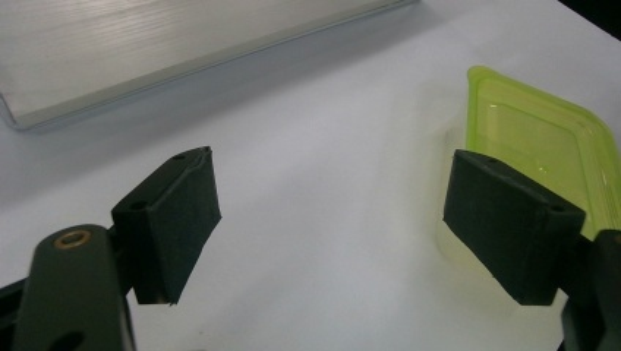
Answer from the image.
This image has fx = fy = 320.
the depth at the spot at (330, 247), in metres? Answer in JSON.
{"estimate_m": 0.194}
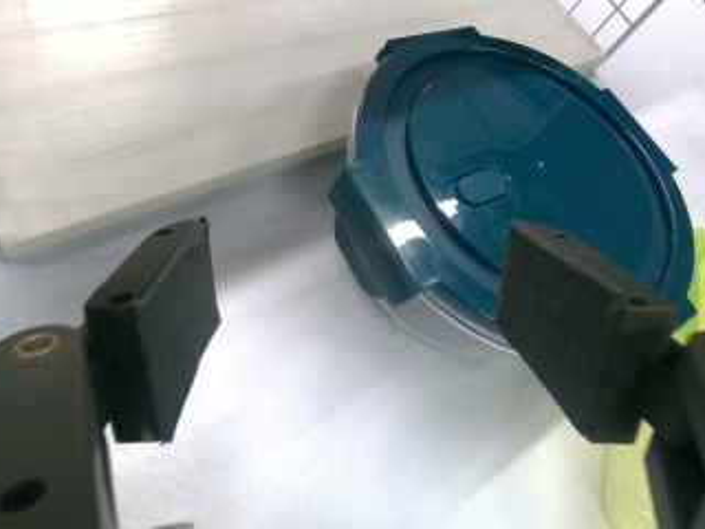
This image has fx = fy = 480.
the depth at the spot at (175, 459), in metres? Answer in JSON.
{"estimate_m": 0.167}
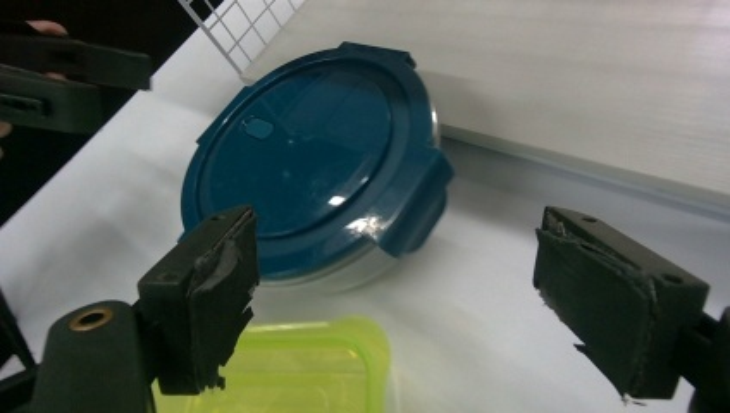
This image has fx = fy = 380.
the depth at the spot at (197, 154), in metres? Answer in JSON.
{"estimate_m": 0.227}
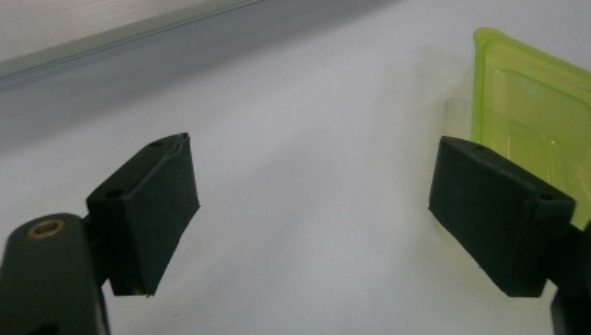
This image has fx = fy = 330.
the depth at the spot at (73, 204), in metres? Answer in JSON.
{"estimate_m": 0.157}
